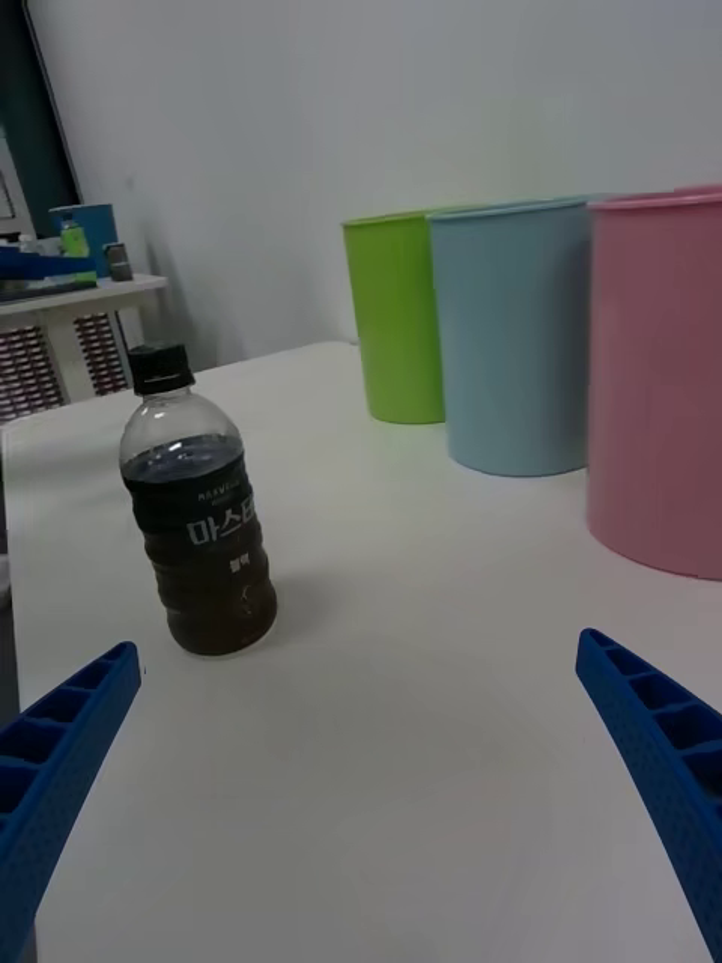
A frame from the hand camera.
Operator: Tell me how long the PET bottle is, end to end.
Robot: 18.1 cm.
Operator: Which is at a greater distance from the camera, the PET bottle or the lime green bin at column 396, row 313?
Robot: The lime green bin.
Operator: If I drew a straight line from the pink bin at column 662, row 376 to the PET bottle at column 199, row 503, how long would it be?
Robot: 26.7 cm.
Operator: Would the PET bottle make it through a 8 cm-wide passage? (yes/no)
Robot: Yes.
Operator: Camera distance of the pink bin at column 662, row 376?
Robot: 33.3 cm.
